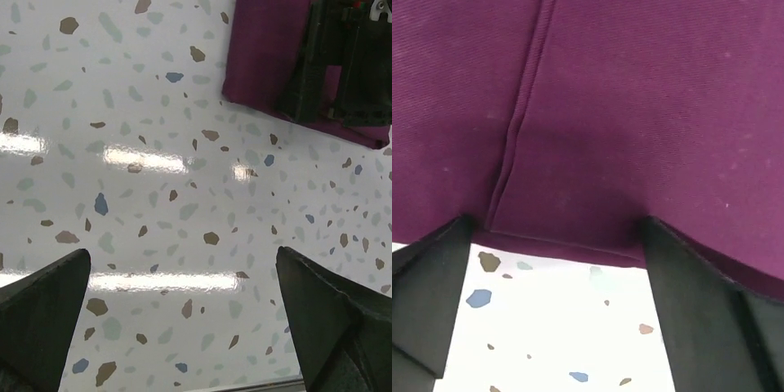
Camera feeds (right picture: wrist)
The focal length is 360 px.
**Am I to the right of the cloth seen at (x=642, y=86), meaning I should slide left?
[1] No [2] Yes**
1

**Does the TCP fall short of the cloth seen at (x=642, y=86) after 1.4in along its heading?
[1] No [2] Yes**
1

